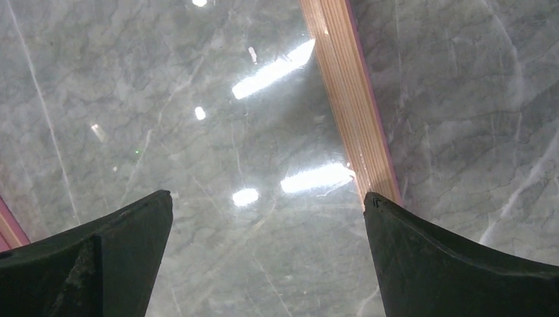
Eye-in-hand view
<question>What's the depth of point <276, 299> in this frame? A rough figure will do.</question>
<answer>~9 inches.</answer>
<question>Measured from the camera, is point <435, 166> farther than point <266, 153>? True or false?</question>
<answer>False.</answer>
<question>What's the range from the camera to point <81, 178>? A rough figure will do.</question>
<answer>~9 inches.</answer>
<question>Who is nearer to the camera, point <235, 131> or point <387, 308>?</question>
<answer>Point <387, 308>.</answer>
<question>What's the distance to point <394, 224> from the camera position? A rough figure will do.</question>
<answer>~4 inches.</answer>
